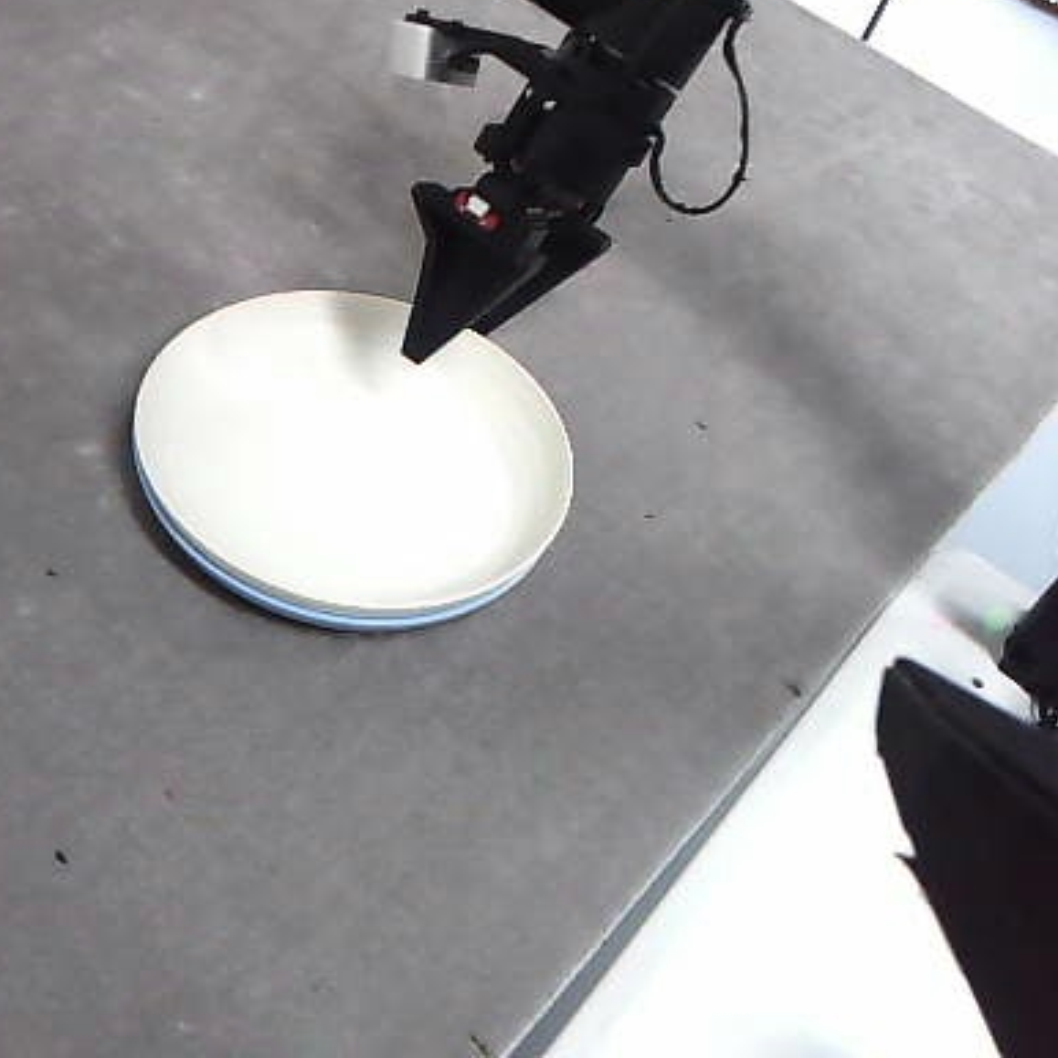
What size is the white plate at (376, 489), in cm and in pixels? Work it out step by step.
Real size ≈ 20.4 cm
Edge pixels: (138, 459), (571, 459)
Apparent size = 571 - 138 = 433 px
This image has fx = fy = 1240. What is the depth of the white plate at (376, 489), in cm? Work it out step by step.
Depth = focal length × real size / apparent size = 1240 × 20.4 / 433 = 58.4 cm
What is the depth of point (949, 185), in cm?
91.6
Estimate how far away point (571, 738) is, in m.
0.52
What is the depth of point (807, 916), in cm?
49.0
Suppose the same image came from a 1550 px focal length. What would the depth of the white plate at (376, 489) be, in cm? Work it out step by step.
Depth = focal length × real size / apparent size = 1550 × 20.4 / 433 = 73.0 cm
